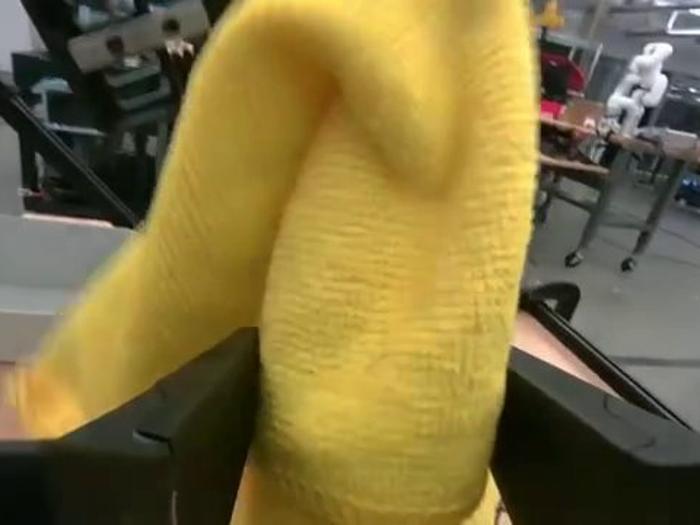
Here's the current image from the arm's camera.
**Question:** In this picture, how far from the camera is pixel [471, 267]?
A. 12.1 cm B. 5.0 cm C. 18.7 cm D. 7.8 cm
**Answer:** D. 7.8 cm

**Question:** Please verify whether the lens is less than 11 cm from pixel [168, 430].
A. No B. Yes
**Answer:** B. Yes

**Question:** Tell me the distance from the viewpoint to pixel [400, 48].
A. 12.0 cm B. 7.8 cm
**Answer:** B. 7.8 cm

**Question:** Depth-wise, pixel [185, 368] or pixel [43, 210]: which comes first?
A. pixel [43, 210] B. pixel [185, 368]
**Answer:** B. pixel [185, 368]

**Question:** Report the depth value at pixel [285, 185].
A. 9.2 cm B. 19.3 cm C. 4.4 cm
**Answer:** A. 9.2 cm

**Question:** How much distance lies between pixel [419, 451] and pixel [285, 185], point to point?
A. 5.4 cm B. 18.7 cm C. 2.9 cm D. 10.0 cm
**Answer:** A. 5.4 cm

